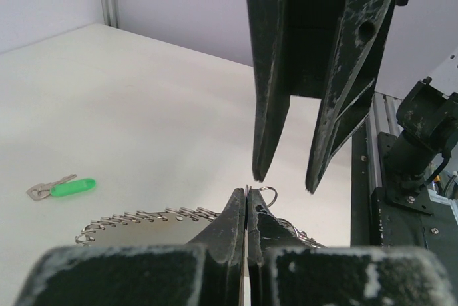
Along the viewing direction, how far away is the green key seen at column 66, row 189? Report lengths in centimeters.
About 34.1 centimeters.

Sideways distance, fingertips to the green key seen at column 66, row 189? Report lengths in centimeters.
Left by 21.9 centimeters.

